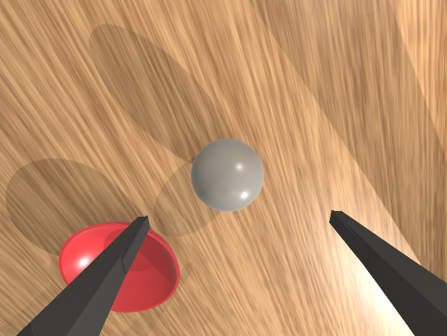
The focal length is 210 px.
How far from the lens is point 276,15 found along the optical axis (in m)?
0.177

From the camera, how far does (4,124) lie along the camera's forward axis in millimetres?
204

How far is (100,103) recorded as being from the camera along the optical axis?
199 mm

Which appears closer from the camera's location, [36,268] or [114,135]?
[114,135]

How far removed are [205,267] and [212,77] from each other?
232 mm

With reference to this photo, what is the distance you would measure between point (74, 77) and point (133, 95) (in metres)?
0.053

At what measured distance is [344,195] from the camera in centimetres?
24.3

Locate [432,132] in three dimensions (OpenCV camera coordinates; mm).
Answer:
(220, -37, 219)

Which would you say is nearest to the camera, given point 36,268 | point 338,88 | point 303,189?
point 338,88

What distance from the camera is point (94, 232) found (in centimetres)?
23.3

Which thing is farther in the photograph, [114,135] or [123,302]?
[123,302]

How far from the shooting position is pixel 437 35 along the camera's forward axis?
18.6cm

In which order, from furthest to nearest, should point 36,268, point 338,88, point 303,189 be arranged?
point 36,268, point 303,189, point 338,88

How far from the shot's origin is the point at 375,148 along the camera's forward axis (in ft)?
0.732

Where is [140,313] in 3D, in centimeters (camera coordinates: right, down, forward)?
(-12.0, 21.2, 30.6)

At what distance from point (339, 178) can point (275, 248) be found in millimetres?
117

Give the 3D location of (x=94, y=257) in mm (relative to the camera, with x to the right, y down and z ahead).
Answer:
(-155, 107, 253)

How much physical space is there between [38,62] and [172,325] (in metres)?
0.368

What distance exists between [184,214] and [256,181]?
0.115m

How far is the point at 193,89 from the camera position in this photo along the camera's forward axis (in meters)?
0.197

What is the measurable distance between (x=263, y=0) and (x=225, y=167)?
5.61 inches

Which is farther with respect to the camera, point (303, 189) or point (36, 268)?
point (36, 268)

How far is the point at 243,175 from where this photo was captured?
0.162 metres
